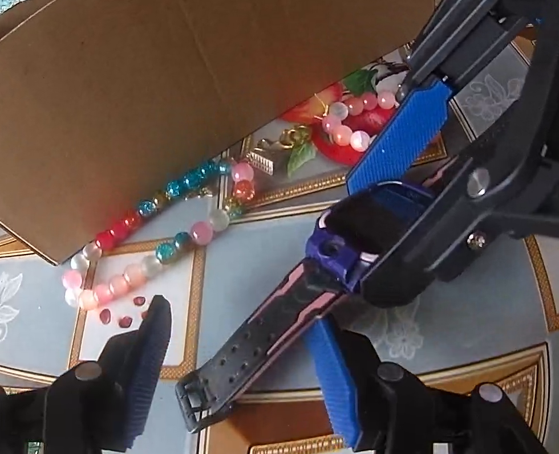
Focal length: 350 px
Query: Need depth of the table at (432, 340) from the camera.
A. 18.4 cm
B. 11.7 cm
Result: B
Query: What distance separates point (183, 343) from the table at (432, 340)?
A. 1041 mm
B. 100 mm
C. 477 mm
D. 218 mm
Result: B
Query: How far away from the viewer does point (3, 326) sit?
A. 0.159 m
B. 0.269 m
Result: A
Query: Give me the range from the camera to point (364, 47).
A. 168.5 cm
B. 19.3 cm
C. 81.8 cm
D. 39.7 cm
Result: B
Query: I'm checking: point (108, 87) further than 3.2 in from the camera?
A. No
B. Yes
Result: B
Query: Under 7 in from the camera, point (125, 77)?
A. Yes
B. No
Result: A
